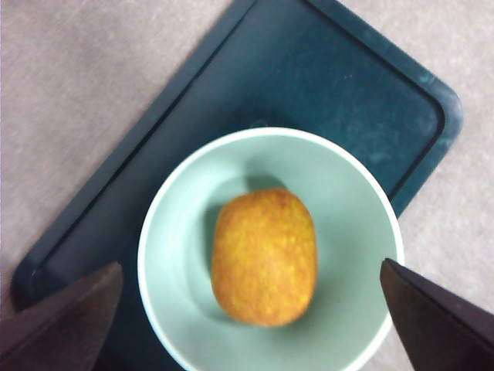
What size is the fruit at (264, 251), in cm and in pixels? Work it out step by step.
Physical size ≈ 6.9 cm
Endpoints: (264, 189), (264, 325)
Apparent size = 325 - 189 = 136 px
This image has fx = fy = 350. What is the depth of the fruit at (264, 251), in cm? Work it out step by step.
Distance = focal length × physical size / apparent size = 350 × 6.9 / 136 = 17.8 cm
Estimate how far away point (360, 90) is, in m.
0.23
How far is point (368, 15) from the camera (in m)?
0.23
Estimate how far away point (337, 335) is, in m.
0.18
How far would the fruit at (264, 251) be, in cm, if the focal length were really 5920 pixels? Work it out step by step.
Distance = focal length × physical size / apparent size = 5920 × 6.9 / 136 = 300.4 cm
